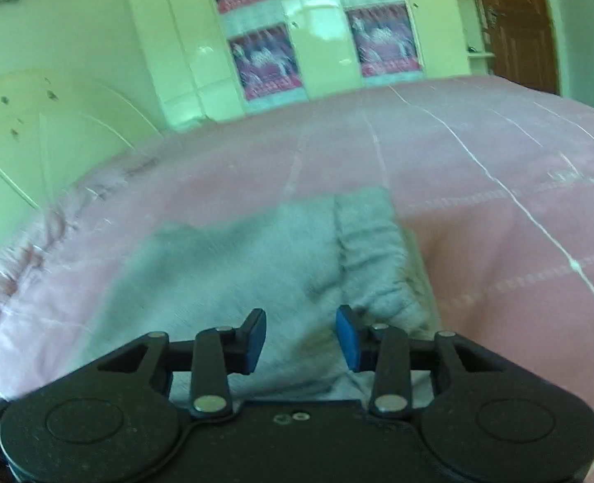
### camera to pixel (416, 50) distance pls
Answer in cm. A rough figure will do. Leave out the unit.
153

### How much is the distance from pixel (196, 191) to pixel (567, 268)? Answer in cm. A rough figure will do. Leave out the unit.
59

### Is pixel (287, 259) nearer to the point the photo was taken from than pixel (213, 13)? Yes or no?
yes

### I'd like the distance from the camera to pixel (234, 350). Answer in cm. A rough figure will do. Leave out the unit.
10

